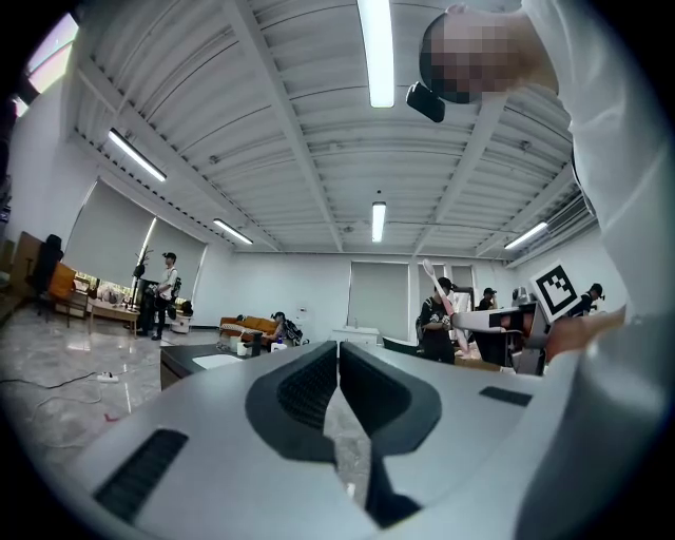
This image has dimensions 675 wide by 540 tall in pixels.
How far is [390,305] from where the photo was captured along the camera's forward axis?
12.773 ft

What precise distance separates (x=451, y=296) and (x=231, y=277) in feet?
21.700

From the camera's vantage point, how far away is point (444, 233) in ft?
10.189

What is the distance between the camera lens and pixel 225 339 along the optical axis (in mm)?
3467

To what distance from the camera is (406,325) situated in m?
3.694

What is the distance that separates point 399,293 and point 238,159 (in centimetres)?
429.9

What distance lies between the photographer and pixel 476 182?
1.663m

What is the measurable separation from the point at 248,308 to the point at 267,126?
14.693 feet

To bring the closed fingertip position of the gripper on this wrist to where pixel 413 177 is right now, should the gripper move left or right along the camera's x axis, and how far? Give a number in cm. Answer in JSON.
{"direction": "right", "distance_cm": 104.6}

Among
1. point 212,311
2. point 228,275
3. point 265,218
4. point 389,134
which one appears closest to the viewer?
point 389,134

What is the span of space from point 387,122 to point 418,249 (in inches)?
118.32

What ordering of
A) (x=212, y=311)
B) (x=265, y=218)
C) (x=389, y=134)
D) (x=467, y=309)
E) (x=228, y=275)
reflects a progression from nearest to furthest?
(x=389, y=134), (x=265, y=218), (x=467, y=309), (x=212, y=311), (x=228, y=275)

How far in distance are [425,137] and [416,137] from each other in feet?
0.345

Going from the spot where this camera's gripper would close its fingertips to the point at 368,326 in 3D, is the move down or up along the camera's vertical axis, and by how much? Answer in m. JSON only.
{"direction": "down", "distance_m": 1.476}

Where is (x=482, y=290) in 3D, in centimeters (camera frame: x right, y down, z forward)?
(407.9, 69.5, 350.6)

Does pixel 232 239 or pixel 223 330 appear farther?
pixel 232 239

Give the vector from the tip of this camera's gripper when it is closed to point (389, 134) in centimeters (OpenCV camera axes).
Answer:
(55.9, -145.6, 125.7)

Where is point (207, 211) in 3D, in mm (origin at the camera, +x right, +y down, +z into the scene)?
(-3019, -1272, 3017)

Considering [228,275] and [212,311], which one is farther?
[228,275]

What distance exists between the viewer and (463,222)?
255.9 cm

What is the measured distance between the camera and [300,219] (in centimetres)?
322.6

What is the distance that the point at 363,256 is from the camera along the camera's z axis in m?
4.297

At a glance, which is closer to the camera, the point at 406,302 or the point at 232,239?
the point at 406,302

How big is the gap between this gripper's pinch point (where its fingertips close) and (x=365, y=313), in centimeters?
404.9

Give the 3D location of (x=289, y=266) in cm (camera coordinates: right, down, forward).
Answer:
(-136.1, 1.5, 450.7)

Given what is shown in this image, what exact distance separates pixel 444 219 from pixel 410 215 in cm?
69.3

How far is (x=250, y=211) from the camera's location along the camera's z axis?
9.834 feet
